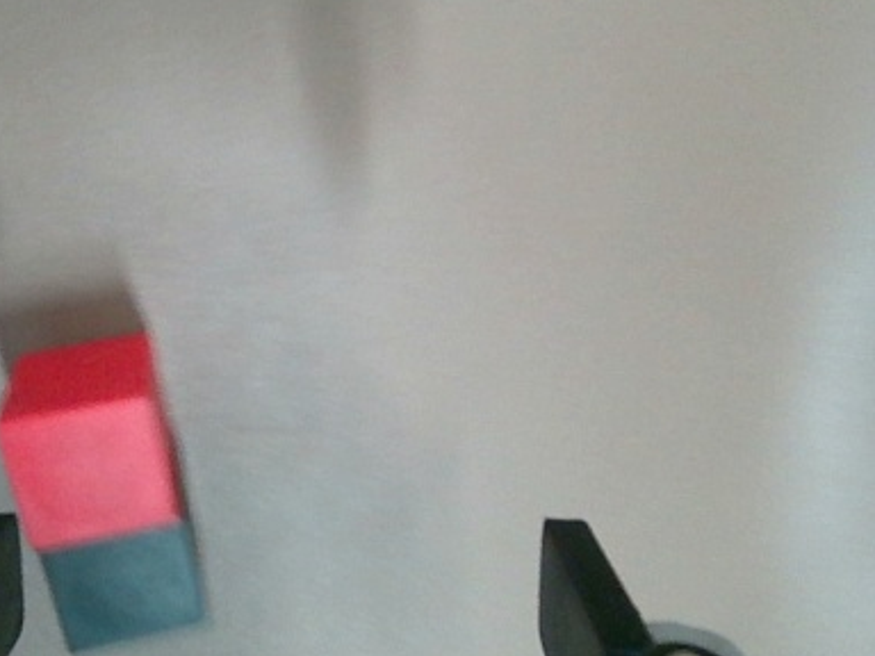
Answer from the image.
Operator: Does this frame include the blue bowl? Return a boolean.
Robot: false
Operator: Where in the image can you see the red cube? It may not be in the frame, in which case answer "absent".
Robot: (85,443)
